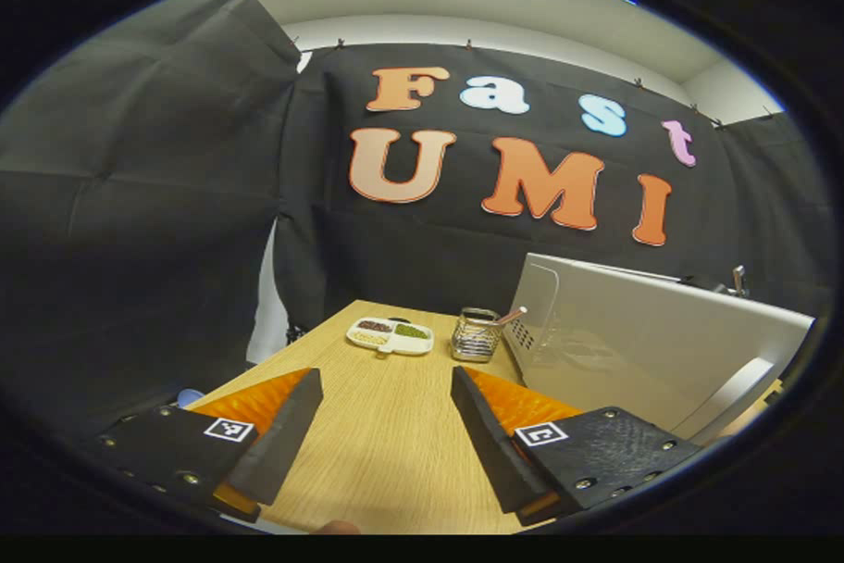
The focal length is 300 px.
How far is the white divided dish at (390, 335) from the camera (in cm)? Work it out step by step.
True span ≈ 16.7 cm
Edges: (347, 331), (434, 340)
Span in the image = √((434 - 347)² + (340 - 331)²) = 87 px
Distance = focal length · true span / span in the image = 300 · 16.7 / 87 = 57.6 cm
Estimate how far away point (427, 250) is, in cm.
87.9
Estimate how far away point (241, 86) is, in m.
0.74
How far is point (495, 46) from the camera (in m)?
0.87
